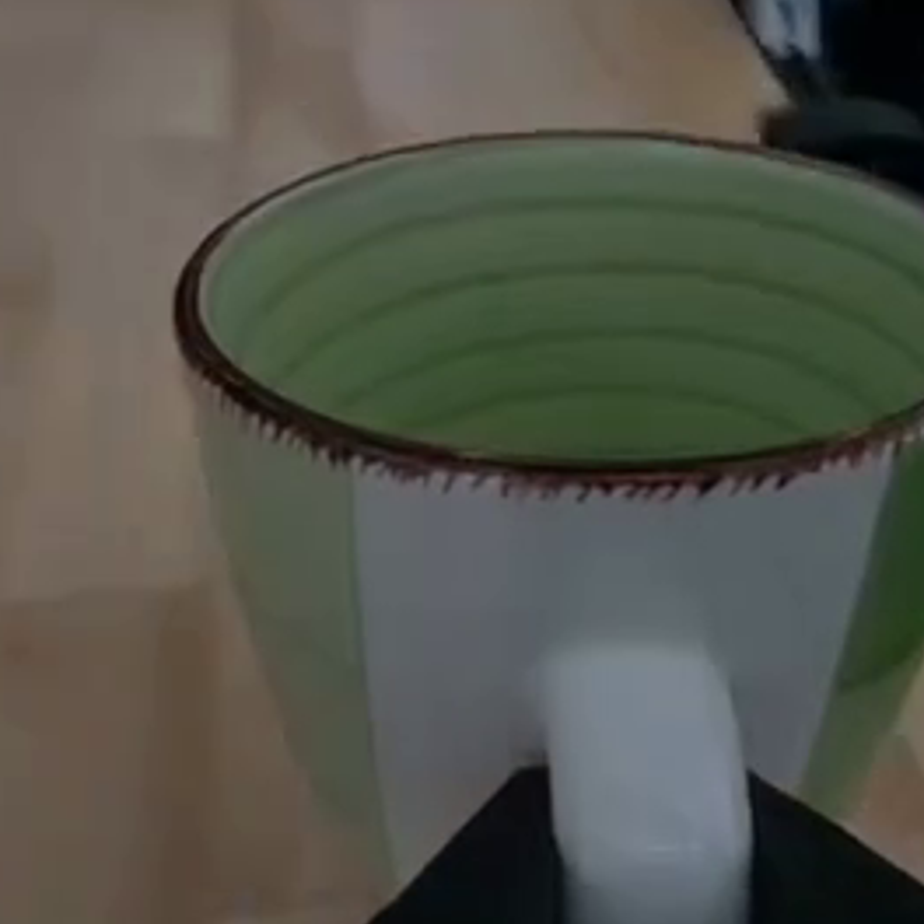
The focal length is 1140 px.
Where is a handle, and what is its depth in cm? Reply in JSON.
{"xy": [631, 694], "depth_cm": 9.5}
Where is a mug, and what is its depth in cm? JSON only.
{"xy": [600, 365], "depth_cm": 15.9}
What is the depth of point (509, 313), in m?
0.15
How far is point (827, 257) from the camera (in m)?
0.14
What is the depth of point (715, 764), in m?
0.09
